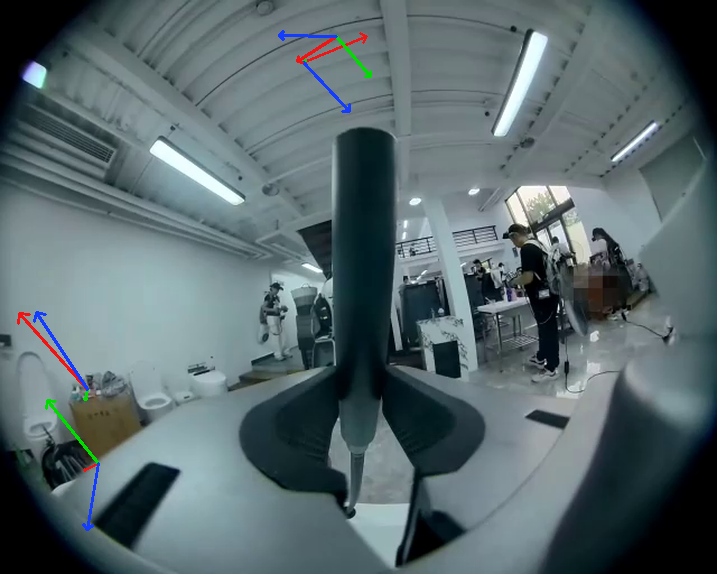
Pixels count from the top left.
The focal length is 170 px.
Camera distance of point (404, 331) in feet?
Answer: 9.9 ft
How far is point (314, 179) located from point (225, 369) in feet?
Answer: 13.6 ft
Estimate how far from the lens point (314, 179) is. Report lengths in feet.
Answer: 8.9 ft
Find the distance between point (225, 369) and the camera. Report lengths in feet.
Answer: 8.9 ft
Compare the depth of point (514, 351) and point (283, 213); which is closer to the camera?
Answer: point (514, 351)
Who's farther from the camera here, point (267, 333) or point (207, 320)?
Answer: point (267, 333)
